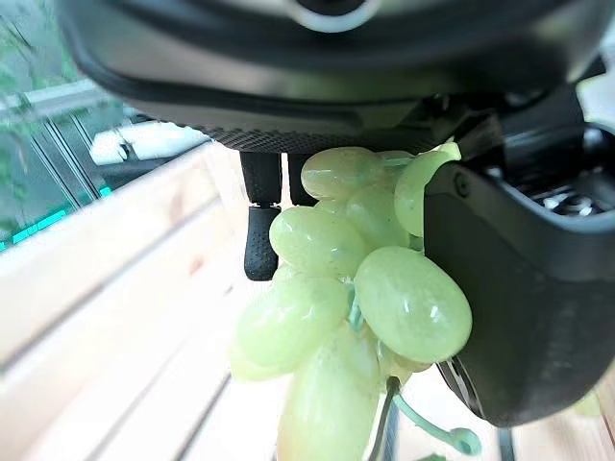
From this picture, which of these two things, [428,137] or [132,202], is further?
[132,202]

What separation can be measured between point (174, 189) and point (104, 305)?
158 millimetres

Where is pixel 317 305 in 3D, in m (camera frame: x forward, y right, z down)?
(0.081, -0.002, 0.018)

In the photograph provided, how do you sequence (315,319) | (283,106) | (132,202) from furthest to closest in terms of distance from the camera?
(132,202)
(315,319)
(283,106)

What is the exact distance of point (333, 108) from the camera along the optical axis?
60 millimetres

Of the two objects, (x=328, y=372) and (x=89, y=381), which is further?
(x=89, y=381)

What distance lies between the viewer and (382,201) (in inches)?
3.64

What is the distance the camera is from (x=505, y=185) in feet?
0.19

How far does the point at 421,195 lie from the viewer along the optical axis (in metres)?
0.08

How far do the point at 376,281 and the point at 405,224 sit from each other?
24 mm

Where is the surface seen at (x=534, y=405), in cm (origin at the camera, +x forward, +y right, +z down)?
(6.8, 4.9, 3.8)

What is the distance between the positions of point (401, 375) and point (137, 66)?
9.0 cm

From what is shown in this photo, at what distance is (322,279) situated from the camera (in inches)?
3.41

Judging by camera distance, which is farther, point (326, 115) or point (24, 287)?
point (24, 287)

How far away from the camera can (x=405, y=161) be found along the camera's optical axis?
0.09 m

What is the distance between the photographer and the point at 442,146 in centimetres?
8.2

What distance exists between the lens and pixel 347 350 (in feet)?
0.26

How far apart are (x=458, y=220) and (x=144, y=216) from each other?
1.142 feet

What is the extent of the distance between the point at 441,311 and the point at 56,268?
31.3cm

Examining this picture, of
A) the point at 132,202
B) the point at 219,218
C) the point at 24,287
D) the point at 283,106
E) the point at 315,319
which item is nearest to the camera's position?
the point at 283,106

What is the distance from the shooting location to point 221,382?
0.24 metres

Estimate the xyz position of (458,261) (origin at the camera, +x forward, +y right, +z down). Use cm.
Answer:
(7.1, 3.3, 0.5)

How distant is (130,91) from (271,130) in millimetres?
28
